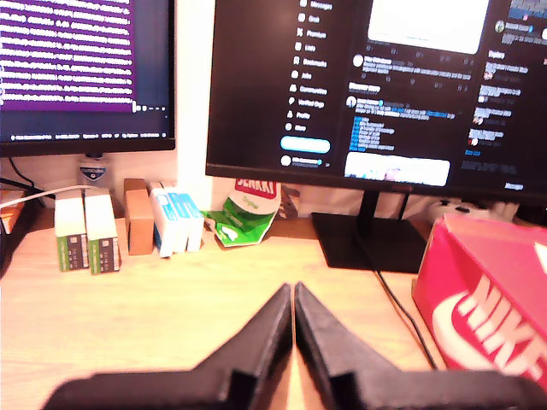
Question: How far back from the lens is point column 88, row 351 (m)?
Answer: 0.358

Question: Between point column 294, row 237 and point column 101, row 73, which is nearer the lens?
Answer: point column 101, row 73

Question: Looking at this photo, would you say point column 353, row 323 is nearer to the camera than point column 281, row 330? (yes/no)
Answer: No

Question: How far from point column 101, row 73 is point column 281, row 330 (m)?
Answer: 0.484

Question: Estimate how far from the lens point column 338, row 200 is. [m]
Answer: 0.711

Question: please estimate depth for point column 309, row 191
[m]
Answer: 0.698

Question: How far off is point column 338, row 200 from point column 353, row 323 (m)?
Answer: 0.304

